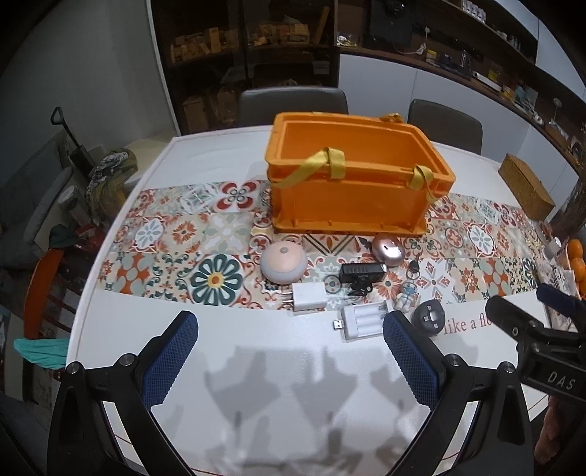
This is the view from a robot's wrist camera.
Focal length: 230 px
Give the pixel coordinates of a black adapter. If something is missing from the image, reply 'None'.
(x=363, y=273)

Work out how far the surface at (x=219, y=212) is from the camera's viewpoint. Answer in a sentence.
Looking through the camera, the surface at (x=219, y=212) is about 43.6cm away.

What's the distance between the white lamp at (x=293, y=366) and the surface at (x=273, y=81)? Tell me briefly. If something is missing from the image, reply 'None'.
None

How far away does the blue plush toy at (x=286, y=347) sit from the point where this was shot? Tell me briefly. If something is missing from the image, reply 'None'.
None

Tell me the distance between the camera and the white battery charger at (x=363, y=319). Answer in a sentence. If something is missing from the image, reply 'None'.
The distance between the lens and the white battery charger at (x=363, y=319) is 30.0cm.

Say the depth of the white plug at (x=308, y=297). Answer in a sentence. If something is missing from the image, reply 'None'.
The white plug at (x=308, y=297) has a depth from the camera of 30.4cm.

